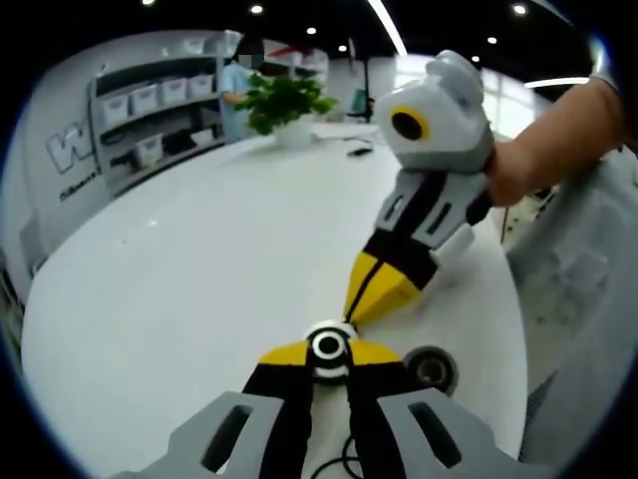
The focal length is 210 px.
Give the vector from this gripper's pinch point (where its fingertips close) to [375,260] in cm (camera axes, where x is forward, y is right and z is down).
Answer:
(2.7, 3.1, -4.9)

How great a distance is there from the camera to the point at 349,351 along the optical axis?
0.326ft

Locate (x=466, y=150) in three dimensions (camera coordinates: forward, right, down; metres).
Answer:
(0.097, 0.085, -0.058)

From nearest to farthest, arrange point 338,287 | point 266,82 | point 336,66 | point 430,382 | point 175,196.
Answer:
point 430,382 < point 338,287 < point 175,196 < point 266,82 < point 336,66

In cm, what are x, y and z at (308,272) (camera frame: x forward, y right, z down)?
(20.4, -1.6, 2.6)

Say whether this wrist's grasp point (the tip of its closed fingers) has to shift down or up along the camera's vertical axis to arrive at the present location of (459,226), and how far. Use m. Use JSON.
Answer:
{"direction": "up", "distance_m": 0.070}

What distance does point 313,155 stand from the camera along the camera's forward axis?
0.608 m

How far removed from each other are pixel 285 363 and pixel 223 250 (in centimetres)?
19.3

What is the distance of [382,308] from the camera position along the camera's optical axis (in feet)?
0.422

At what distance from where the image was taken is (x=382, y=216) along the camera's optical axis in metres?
0.163

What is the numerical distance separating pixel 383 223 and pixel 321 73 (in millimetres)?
4797

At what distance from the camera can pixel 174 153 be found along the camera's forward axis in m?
1.707

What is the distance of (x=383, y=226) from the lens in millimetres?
156

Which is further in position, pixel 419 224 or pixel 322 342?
pixel 419 224

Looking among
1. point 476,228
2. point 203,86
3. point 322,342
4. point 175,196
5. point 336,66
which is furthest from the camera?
point 336,66

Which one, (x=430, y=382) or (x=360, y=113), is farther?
(x=360, y=113)

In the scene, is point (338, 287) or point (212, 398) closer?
point (212, 398)

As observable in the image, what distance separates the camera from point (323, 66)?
3.226m

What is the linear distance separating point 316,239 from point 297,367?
179 millimetres

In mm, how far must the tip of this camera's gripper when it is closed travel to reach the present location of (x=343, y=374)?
21

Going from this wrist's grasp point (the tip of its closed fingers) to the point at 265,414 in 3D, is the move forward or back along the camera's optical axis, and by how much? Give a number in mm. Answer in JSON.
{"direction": "back", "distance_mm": 67}

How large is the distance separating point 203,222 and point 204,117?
2.699 m

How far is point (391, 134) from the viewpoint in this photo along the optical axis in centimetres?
13.1

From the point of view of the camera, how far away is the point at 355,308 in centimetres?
13.6

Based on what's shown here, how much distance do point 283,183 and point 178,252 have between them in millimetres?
251

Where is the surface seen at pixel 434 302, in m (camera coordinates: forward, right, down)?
(0.165, 0.096, 0.050)

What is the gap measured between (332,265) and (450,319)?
4.84 inches
